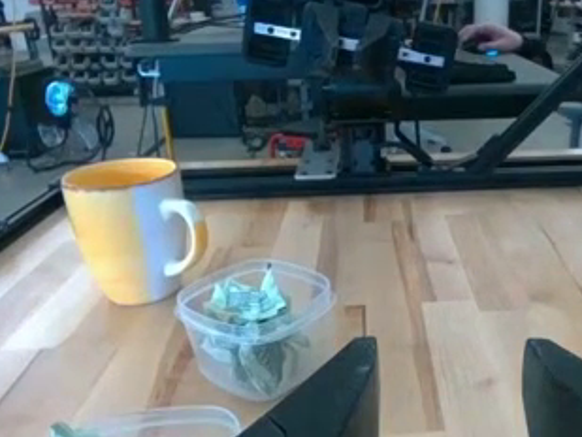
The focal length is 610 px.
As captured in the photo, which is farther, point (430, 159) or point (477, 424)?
point (430, 159)

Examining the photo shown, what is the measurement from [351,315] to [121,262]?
0.15 metres

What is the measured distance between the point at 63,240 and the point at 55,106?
9.719 ft

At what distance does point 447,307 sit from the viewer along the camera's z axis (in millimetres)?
358

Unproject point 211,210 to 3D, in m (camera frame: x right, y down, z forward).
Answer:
(-0.062, -0.006, 0.517)

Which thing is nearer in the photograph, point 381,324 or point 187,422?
point 187,422

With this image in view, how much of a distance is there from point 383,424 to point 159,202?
193mm

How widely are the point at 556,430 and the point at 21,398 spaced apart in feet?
1.02

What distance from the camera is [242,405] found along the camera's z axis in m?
0.30

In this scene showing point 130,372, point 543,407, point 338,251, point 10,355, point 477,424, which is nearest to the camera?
point 543,407

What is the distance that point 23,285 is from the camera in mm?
438

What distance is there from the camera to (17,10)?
3536 mm

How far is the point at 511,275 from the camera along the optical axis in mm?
379

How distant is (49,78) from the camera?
328.4 centimetres

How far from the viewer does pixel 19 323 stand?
39.7 cm

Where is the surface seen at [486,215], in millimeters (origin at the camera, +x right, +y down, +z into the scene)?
(153, -3, 461)

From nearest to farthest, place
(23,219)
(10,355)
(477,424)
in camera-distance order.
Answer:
(477,424) → (10,355) → (23,219)

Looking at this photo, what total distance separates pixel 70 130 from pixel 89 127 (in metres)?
0.11

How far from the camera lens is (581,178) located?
513 mm

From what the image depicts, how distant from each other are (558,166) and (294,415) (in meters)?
0.53

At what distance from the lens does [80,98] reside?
3.40 m

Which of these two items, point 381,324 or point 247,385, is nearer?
point 247,385

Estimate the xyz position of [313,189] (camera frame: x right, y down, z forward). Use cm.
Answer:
(2.2, -2.5, 54.4)
